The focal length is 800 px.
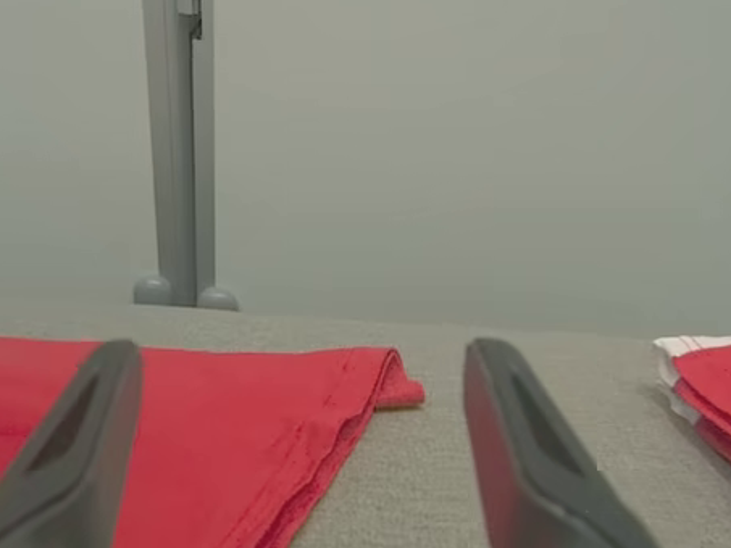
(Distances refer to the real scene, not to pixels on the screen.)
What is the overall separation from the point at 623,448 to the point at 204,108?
18.79 inches

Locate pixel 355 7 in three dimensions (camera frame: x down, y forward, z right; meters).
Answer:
(-0.213, 0.643, -0.010)

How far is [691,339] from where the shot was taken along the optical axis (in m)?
0.38

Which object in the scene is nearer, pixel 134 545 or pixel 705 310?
pixel 134 545

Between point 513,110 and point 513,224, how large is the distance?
0.10 metres

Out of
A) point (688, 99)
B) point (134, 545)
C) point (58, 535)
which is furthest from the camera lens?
point (688, 99)

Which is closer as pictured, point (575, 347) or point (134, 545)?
point (134, 545)

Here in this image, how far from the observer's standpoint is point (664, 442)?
345 millimetres

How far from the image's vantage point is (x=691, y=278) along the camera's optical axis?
0.72 m

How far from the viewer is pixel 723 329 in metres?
0.74

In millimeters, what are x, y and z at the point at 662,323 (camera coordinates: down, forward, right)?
(44, 738, 261)

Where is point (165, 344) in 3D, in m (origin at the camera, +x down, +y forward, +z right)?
(0.035, 0.389, -0.100)

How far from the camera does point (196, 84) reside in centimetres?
67.9

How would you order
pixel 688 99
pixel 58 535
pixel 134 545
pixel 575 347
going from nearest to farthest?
pixel 58 535
pixel 134 545
pixel 575 347
pixel 688 99

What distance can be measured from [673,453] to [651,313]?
1.380 ft

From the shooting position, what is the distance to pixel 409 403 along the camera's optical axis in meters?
0.35

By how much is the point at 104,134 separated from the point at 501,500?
0.68 metres

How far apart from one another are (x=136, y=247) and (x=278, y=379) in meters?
0.45

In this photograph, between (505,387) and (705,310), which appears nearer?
(505,387)

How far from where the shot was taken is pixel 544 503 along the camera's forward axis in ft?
0.26

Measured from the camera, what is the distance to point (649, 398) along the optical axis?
384 mm

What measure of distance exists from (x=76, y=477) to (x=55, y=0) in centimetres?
66.5

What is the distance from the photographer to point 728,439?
13.09 inches
